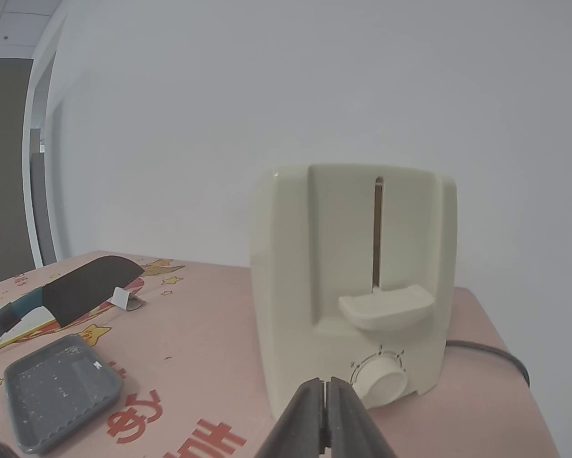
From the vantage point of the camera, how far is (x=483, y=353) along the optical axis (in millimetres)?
159

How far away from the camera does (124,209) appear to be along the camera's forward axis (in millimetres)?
697

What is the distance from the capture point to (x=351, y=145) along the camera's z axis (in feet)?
1.190

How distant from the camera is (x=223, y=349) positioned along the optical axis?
220 mm

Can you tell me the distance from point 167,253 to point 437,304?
0.644 m

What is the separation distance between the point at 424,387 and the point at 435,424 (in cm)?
3.1

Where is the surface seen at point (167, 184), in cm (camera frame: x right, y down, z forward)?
(-29.9, -11.5, 57.7)

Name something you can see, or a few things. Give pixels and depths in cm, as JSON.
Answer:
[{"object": "lever", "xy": [387, 307], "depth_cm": 10.1}]

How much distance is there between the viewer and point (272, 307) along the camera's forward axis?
112mm

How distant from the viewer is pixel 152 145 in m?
0.587

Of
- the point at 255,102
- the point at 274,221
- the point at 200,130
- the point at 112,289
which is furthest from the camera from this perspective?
the point at 200,130

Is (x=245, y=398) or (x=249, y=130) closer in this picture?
(x=245, y=398)

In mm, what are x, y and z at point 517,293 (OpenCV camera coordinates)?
(374, 96, 261)

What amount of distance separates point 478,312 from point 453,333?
0.082 meters

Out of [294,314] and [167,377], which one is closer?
[294,314]

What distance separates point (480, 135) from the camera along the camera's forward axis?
26.7 cm

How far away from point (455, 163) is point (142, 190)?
73.4 cm

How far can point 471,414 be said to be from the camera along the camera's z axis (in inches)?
4.01
